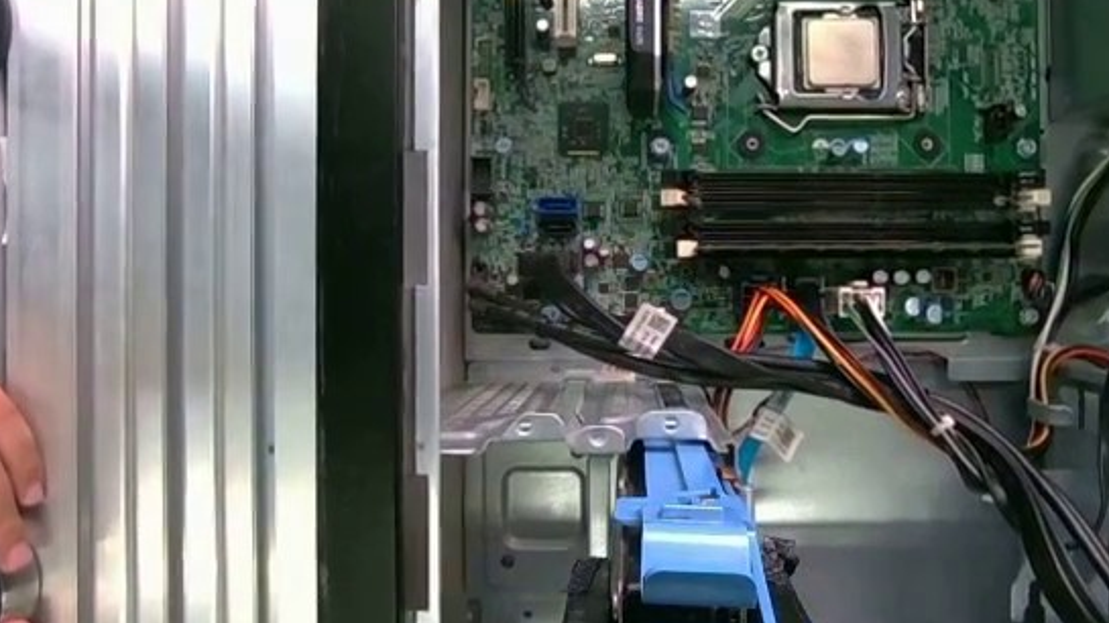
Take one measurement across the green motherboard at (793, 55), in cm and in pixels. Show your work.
True size ≈ 24.4 cm
Opposite edges: (473, 53), (1039, 58)
Size in pixels = √((1039 - 473)² + (58 - 53)²) = 566 px
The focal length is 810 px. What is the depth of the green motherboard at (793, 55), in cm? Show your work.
Distance = focal length × true size / size in pixels = 810 × 24.4 / 566 = 34.9 cm
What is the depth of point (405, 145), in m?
0.189
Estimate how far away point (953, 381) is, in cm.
35.4
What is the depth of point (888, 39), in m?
0.341
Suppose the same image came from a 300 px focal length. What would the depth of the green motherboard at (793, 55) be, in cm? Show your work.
Distance = focal length × true size / size in pixels = 300 × 24.4 / 566 = 12.9 cm
